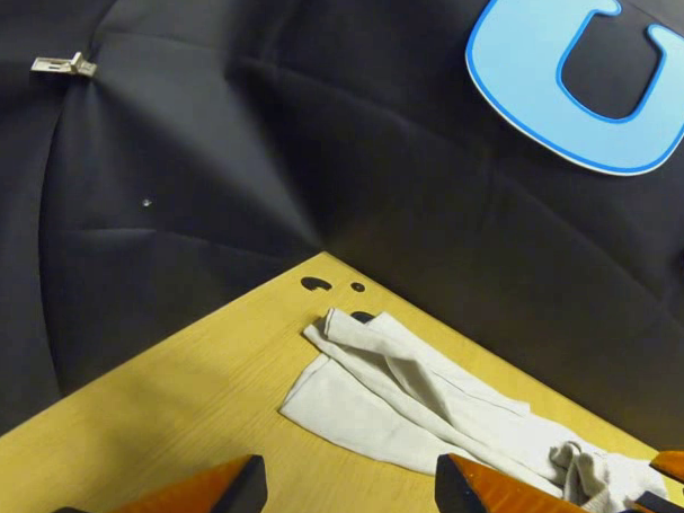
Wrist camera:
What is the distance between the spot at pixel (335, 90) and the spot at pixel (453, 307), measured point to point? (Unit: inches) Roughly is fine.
16
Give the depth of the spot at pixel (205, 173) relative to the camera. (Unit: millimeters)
524
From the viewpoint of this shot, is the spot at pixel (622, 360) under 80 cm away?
Yes.
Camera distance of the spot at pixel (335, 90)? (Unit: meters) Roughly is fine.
0.45
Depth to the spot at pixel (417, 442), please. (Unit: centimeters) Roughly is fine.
31
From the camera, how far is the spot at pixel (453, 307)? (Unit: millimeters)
555
